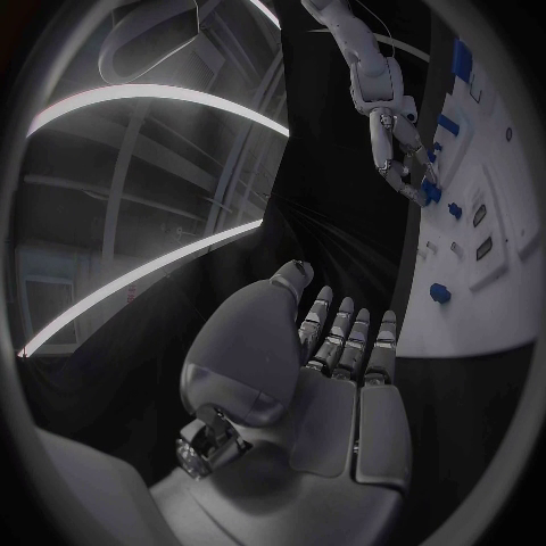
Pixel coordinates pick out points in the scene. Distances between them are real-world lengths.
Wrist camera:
How far off is the point at (201,134) from the point at (198,192)?
Answer:
About 0.72 metres
Depth to the point at (156,133), please.
Answer:
About 1.25 metres
How long would a straight line from the point at (159,184) to the point at (156,133) be?
Answer:
About 0.54 metres
Give me the direct distance from the point at (291,248) to the point at (187,236).
Answer:
About 1.97 metres
Please verify whether the lens is less than 4 metres from the point at (198,192).
Answer:
Yep
What distance is the point at (291,248) from the camera at?
Answer:
About 1.15 metres
Looking at this photo, what's the depth of the point at (187,236)?
Answer:
About 2.29 metres
